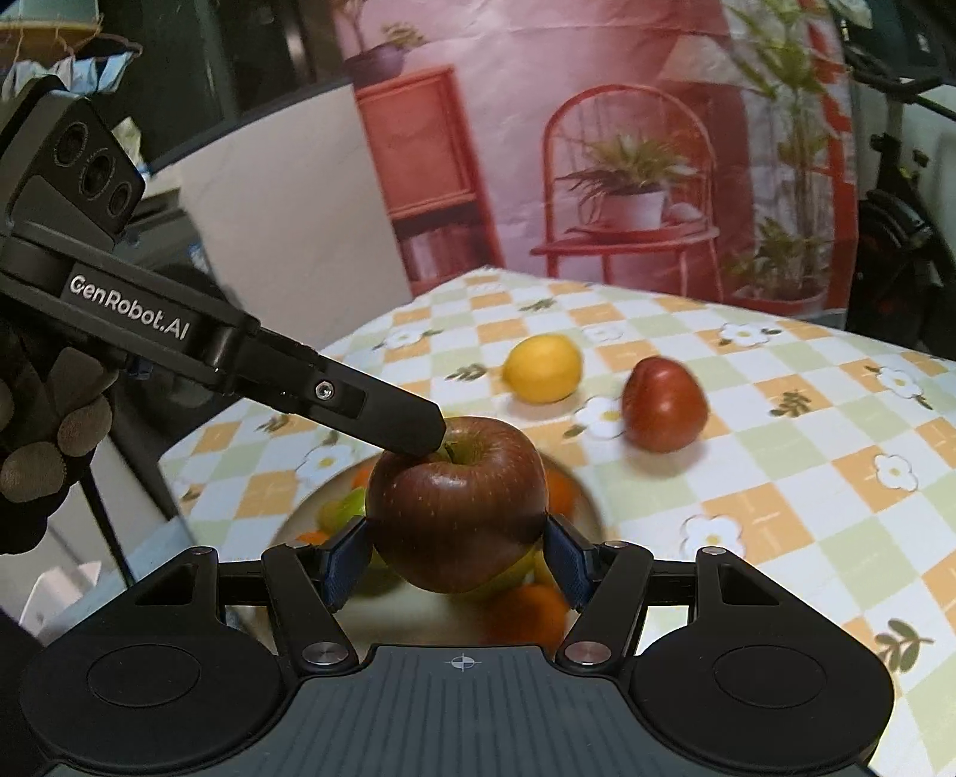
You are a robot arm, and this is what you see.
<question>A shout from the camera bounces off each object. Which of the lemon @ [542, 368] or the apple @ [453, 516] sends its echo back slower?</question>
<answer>the lemon</answer>
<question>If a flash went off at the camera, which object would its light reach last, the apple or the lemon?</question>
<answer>the lemon</answer>
